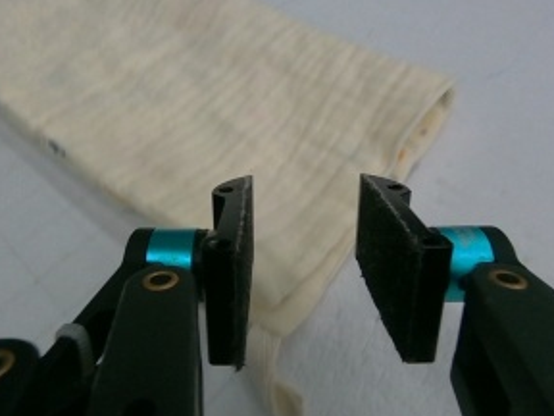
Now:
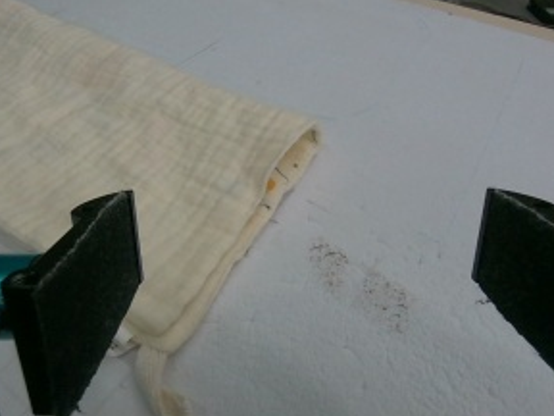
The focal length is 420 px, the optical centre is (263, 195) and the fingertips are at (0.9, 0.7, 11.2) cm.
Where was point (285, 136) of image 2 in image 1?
[420, 97]
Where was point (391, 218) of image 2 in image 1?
[541, 208]
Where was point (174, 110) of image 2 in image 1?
[281, 59]
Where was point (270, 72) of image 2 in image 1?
[386, 18]
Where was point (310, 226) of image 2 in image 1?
[441, 210]
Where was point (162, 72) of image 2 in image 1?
[266, 14]
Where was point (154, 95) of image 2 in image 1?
[258, 40]
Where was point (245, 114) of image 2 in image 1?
[367, 68]
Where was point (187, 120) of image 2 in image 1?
[298, 71]
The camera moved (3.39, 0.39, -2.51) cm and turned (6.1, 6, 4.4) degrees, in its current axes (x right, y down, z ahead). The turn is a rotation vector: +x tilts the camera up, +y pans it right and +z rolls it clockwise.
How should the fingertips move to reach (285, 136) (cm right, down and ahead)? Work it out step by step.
In image 1: (420, 97)
Lens distortion: small
Without the rotation = (420, 97) rotated by (-6.1, -6, -4.4) degrees = (363, 136)
Parallax in x = 363 - 285 = 78 px
Pixels from centre = 363 - 263 = 100 px
Depth = (focal length * move right - pixels from centre * move ahead) / parallax = (420 * 3.39 - 100 * (-2.51)) / 78 = (1423.8 - (-251)) / 78 = 1674.8 / 78 = 21.5 cm
Right of the camera = (x - centre x) * depth / focal length = (285 - 263) * 21.5 / 420 = 1.1 cm
Down from the camera = (y - centre y) * depth / focal length = (136 - 195) * 21.5 / 420 = -3.0 cm
Offset = (right, down, depth) - fingertips = (1.1, -3.0, 21.5) - (0.9, 0.7, 11.2) = (0.2, -3.7, 10.3) cm
Between the fingers? no
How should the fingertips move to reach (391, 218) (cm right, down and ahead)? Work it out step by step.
In image 1: (541, 208)
Lens distortion: small
Without the rotation = (541, 208) rotated by (-6.1, -6, -4.4) degrees = (485, 232)
Parallax in x = 485 - 391 = 94 px
Pixels from centre = 485 - 263 = 222 px
Depth = (focal length * move right - pixels from centre * move ahead) / parallax = (420 * 3.39 - 222 * (-2.51)) / 94 = (1423.8 - (-557.22)) / 94 = 1981.02 / 94 = 21.1 cm
Right of the camera = (x - centre x) * depth / focal length = (391 - 263) * 21.1 / 420 = 6.4 cm
Down from the camera = (y - centre y) * depth / focal length = (218 - 195) * 21.1 / 420 = 1.2 cm
Offset = (right, down, depth) - fingertips = (6.4, 1.2, 21.1) - (0.9, 0.7, 11.2) = (5.5, 0.5, 9.9) cm
Between the fingers? no
